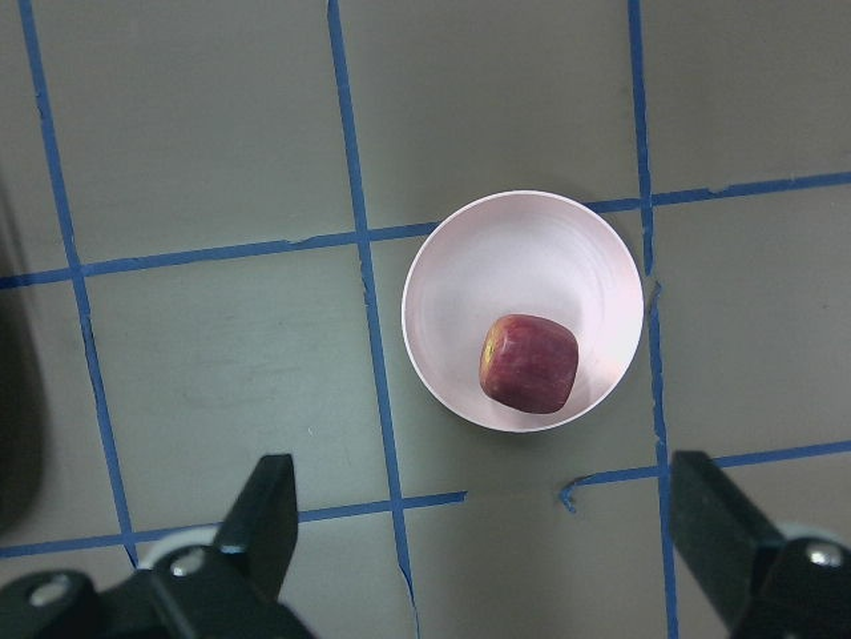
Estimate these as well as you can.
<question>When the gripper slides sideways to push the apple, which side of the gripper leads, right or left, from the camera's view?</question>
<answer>right</answer>
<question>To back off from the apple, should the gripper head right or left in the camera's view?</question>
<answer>left</answer>
